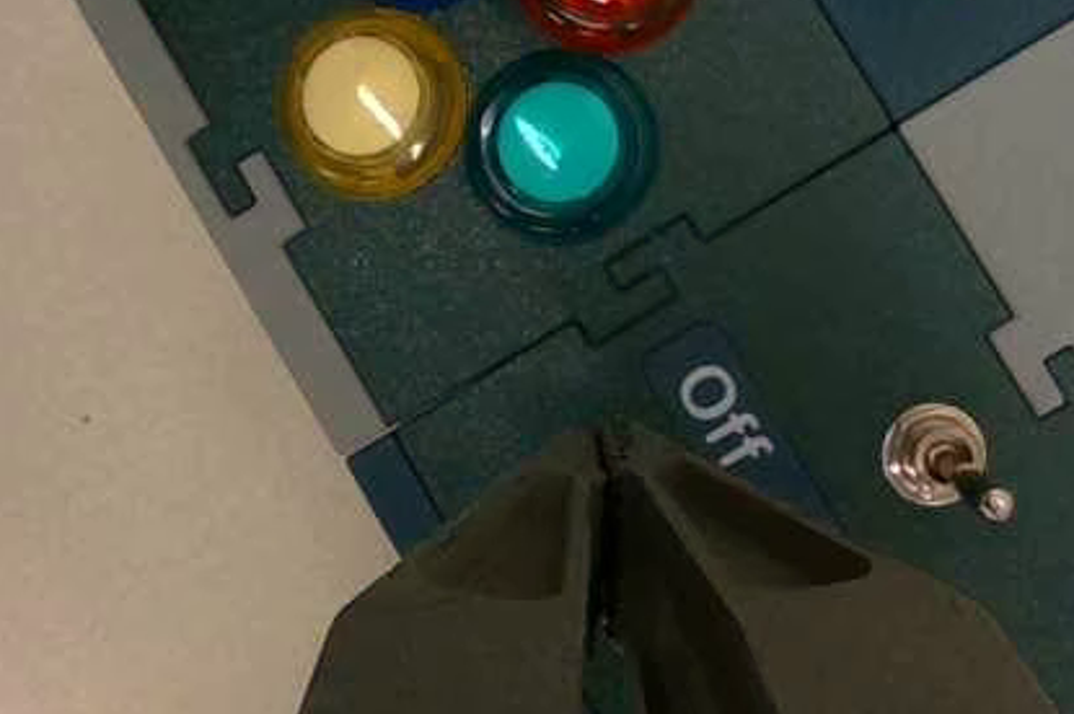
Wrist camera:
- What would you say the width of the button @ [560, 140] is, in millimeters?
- About 31 mm.
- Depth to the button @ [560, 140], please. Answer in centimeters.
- About 17.7 cm.
